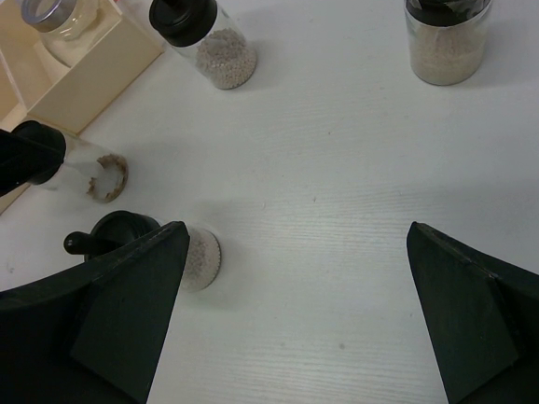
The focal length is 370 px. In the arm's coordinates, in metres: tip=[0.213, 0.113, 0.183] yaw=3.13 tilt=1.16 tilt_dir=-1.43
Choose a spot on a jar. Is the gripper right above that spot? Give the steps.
Jar: at (71, 17)
Going straight down, the gripper lands at: (371, 259)
Gap right in the image ≈ -0.312 m
Gap up in the image ≈ 0.274 m
Image right, in the arm's axes = (cos(yaw), sin(yaw)) = (cos(3.13), sin(3.13)) = (-1.000, 0.012)
Image up, in the arm's axes = (-sin(yaw), cos(yaw)) = (-0.012, -1.000)
Move = gap right × image right + gap up × image up = -0.312 × (-1.000, 0.012) + 0.274 × (-0.012, -1.000) = (0.309, -0.278) m
Target = tip + move = (0.213, 0.113) + (0.309, -0.278) = (0.522, -0.165) m
Distance to move = √(0.309² + (-0.278)²) = 0.416 m
Lined up (within 0.02 m)? 0.416 ≥ 0.02, so no
